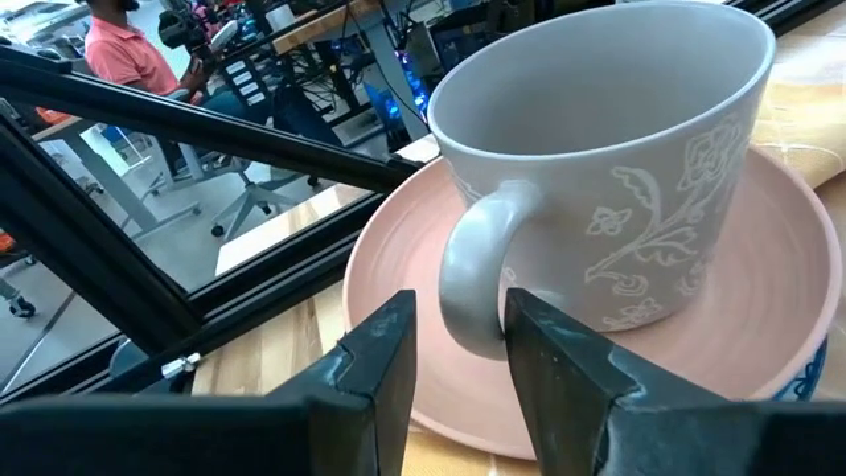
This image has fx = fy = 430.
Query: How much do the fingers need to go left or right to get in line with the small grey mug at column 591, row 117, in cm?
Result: Right 5.3 centimeters
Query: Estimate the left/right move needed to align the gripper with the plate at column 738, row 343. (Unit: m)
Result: Right 0.093 meters
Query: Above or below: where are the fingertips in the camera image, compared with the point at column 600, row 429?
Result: Above
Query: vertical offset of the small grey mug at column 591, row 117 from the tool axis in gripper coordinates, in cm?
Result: Up 4.2 centimeters
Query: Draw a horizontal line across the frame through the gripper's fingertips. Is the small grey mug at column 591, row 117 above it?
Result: Yes
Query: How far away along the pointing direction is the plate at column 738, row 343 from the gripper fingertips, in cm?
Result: 2.1 centimeters
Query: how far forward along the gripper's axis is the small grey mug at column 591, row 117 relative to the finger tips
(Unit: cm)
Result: 6.9 centimeters
